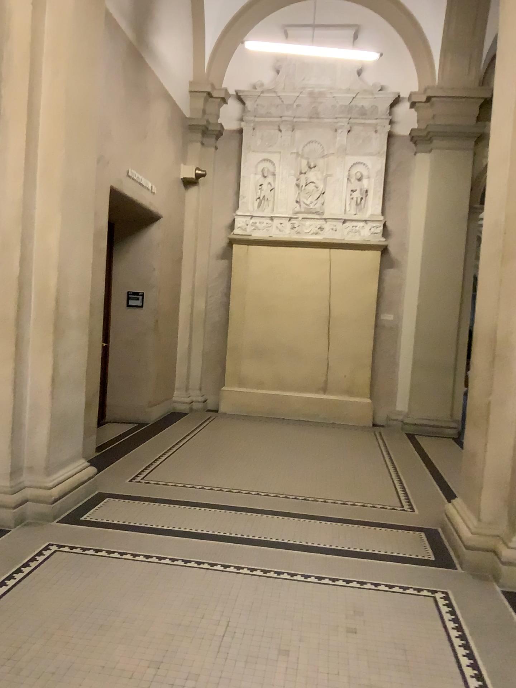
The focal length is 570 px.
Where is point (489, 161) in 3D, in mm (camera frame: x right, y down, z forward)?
(1572, -1235, 3924)

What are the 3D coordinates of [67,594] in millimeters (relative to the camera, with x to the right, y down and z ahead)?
(-980, 1287, 2932)

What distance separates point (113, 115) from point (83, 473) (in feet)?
9.46

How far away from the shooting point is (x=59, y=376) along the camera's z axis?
4148 mm

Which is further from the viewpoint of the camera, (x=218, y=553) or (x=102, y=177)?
(x=102, y=177)

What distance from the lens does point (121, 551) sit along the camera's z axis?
3486 mm

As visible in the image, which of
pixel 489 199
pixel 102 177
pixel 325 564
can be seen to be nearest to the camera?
pixel 325 564

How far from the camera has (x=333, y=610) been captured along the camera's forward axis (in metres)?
2.94

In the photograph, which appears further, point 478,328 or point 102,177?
point 102,177

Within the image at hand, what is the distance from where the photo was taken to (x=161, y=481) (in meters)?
4.82

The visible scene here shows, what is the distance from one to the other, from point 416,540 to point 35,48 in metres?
4.20

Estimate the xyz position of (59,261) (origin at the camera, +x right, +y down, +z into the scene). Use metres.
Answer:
(-1.38, -0.56, 3.97)

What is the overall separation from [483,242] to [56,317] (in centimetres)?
301

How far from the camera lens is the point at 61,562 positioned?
3.29 meters

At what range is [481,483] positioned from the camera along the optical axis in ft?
12.0

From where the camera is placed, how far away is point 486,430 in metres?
3.64

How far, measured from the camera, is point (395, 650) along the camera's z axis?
263cm

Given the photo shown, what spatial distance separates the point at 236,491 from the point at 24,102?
128 inches

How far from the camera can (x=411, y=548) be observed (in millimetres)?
3812

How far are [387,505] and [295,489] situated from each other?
0.75m

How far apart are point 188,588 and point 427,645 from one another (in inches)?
48.6

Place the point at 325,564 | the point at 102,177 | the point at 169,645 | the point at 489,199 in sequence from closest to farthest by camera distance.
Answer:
the point at 169,645, the point at 325,564, the point at 489,199, the point at 102,177

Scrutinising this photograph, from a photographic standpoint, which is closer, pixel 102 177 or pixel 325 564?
pixel 325 564
